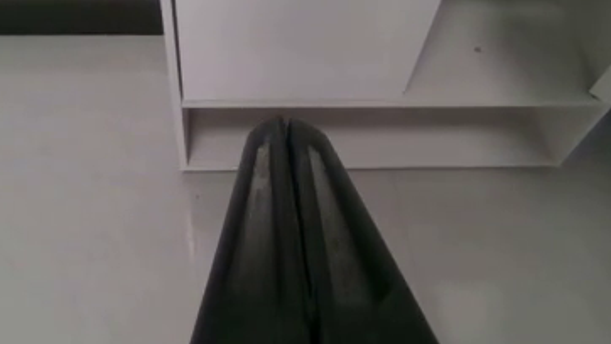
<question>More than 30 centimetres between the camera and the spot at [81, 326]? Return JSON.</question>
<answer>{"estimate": true}</answer>
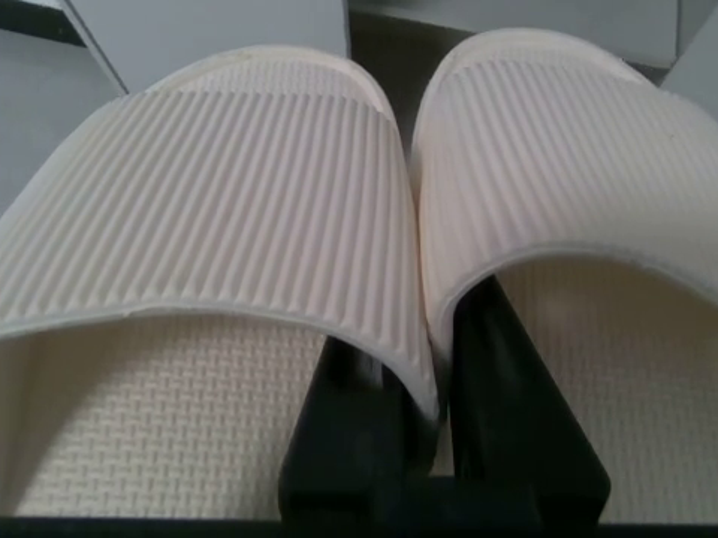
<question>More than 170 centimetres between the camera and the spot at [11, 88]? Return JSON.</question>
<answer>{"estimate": false}</answer>
